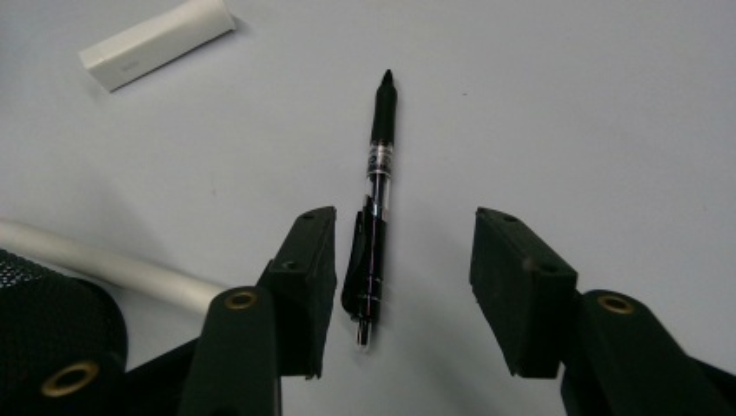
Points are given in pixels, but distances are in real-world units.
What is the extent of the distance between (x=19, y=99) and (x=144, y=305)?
0.578 ft

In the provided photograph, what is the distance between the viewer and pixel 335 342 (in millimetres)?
149

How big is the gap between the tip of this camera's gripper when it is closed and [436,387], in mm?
68

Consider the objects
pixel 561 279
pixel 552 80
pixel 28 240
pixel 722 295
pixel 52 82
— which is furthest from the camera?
pixel 52 82

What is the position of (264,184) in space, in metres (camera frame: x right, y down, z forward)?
(-0.051, -0.011, 0.188)

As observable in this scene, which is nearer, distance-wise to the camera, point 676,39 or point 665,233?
point 665,233

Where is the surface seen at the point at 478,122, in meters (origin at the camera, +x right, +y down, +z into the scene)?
(0.058, -0.045, 0.197)

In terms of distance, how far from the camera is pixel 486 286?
9.3cm

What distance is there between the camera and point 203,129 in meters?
0.209

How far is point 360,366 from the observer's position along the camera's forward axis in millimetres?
145

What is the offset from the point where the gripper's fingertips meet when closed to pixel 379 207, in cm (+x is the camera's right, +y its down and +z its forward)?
(-0.3, -0.7, 5.7)

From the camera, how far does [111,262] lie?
6.39 inches

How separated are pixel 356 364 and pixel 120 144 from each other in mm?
176

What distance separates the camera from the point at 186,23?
0.228 m

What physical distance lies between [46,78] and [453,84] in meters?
0.256

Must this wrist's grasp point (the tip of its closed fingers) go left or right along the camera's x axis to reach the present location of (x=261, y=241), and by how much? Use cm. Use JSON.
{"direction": "left", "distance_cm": 5.8}

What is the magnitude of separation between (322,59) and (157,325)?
0.168 m

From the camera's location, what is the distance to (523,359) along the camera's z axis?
0.250ft

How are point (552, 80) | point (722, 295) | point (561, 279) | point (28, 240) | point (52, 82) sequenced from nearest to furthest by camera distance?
point (561, 279) < point (722, 295) < point (28, 240) < point (552, 80) < point (52, 82)

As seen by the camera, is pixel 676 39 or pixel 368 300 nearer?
pixel 368 300

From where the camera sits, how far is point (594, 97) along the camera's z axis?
7.84 inches

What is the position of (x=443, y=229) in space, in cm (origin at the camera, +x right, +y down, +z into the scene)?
(3.4, 1.0, 17.0)

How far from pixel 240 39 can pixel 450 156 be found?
16.0 centimetres

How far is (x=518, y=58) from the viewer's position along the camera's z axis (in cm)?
21.8

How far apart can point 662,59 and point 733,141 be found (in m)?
0.059

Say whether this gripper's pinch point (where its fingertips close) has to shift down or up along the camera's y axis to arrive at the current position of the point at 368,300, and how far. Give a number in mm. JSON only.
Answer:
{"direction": "down", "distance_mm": 31}

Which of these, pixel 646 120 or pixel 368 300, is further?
pixel 646 120
